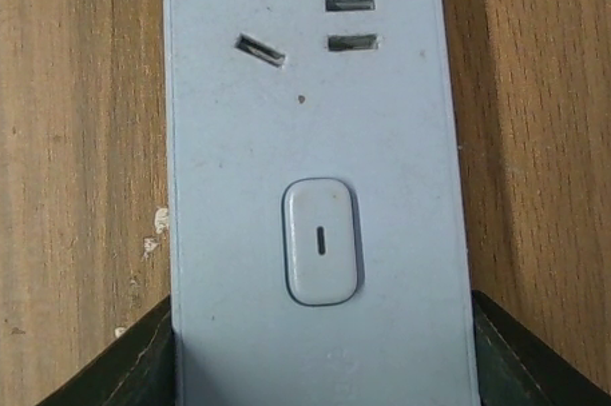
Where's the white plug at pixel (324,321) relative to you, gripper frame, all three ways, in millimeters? left: 0mm, up: 16mm, back: 16mm
